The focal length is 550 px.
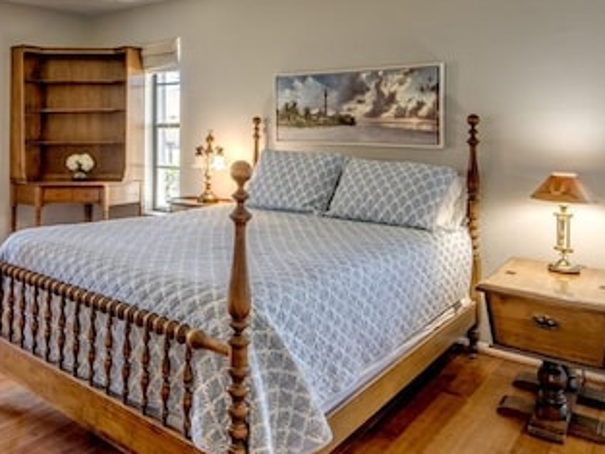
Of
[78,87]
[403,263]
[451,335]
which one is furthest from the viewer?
[78,87]

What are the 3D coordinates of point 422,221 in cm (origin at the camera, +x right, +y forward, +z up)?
(62, 315, 5)

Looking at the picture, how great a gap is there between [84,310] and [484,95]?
2573 mm

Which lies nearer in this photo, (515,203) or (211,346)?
(211,346)

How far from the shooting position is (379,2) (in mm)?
3646

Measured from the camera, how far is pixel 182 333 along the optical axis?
1.75m

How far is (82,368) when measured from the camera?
84.2 inches

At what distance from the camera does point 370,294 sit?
2328 millimetres

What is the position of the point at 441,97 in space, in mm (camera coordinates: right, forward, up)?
(836, 3522, 816)

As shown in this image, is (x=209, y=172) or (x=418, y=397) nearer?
(x=418, y=397)

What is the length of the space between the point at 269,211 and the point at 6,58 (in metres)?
3.02

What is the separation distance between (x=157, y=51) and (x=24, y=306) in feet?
10.0

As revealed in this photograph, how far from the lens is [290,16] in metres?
4.00

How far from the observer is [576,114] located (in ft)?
10.4

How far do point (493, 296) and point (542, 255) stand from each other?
777 mm

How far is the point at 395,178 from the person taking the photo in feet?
10.9

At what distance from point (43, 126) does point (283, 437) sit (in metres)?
4.30

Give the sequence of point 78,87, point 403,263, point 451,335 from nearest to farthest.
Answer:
point 403,263, point 451,335, point 78,87

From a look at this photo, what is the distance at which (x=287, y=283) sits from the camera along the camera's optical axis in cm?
197

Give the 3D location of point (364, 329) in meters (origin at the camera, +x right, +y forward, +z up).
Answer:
(0.22, 2.27, -0.38)

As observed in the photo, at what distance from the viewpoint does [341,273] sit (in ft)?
7.25

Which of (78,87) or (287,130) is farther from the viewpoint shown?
(78,87)

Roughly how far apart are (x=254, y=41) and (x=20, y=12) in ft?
7.67
